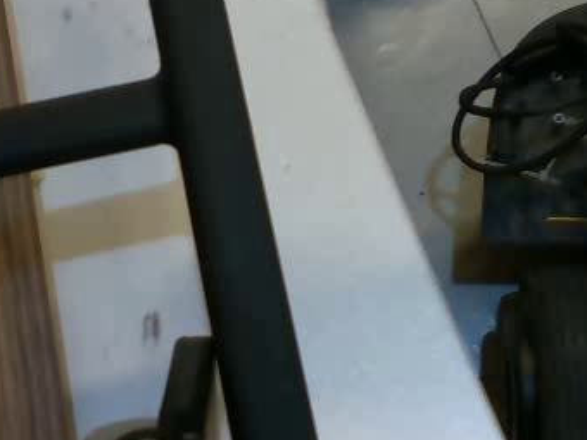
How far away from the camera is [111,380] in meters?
0.27

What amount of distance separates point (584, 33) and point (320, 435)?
60.6cm

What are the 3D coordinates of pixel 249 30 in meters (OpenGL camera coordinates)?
(-0.013, 0.055, -0.299)

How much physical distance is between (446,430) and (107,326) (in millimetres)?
91

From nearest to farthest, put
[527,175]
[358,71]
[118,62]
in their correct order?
[118,62] → [527,175] → [358,71]

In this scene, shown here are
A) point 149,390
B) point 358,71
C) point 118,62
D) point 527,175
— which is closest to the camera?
point 149,390

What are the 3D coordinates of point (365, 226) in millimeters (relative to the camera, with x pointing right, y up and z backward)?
(19, -2, -283)

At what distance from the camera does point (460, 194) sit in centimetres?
102.4

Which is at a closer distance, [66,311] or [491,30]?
[66,311]

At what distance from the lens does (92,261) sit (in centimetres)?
28.1

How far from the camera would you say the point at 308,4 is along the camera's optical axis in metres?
0.30

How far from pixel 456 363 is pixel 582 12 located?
623mm

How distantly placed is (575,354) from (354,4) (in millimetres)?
490

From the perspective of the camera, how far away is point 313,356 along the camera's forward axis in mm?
273

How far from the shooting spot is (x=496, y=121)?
81.6cm

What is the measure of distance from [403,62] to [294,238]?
810 mm

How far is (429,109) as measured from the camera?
105.1 cm

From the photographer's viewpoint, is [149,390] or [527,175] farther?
[527,175]

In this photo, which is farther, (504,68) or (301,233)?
(504,68)

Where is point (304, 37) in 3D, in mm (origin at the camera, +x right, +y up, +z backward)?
(3, 53, -299)

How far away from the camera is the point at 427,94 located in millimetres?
1056

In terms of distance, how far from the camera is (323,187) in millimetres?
286

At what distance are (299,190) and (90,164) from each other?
2.29 inches
